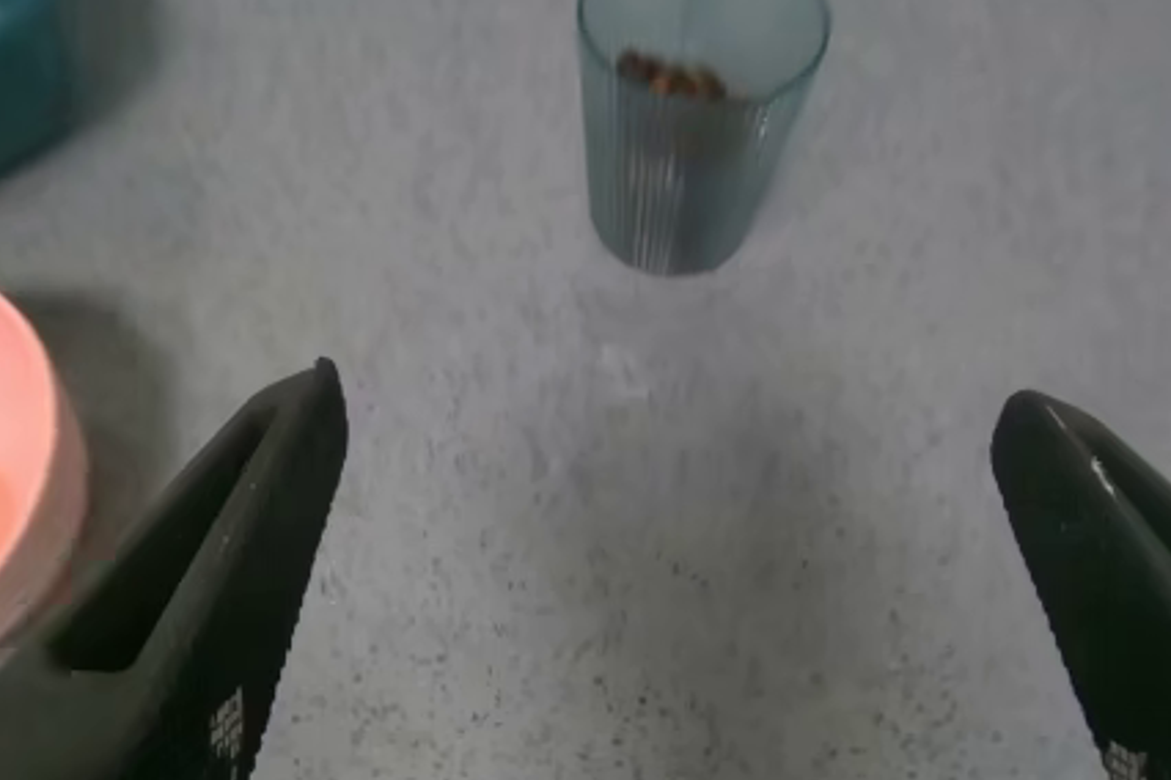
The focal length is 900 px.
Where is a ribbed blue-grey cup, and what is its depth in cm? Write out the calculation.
Pixel: (713, 9)
Opposite edges: (584, 109), (798, 109)
Size in pixels = 798 - 584 = 214 px
Real size ~ 7.3 cm
Depth = focal length * real size / size in pixels = 900 * 7.3 / 214 = 30.7 cm
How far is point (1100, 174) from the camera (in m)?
0.408
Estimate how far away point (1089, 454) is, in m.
0.105
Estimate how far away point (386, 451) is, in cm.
34.5
